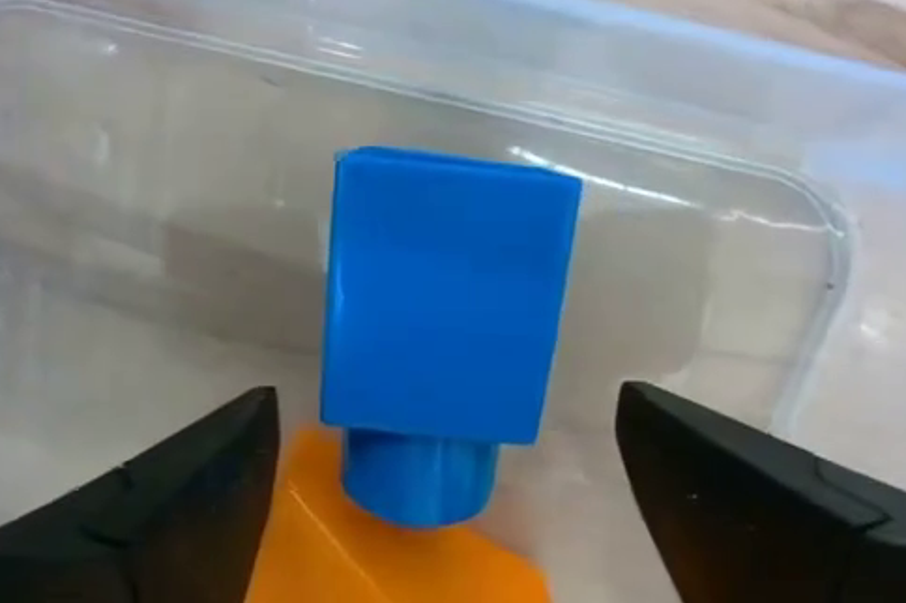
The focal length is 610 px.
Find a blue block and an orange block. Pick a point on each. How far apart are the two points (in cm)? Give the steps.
Blue block: pixel (452, 240), depth ≈ 8.3 cm
Orange block: pixel (367, 588), depth ≈ 10.4 cm
Difference across the image ≈ 5.8 cm
Depth difference = 10.4 − 8.3 = 2.1 cm
Distance = √(difference across the image² + depth difference²) = √(5.8² + 2.1²) = 6.2 cm
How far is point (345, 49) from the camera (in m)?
0.108
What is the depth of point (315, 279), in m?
0.121
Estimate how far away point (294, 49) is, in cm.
10.8
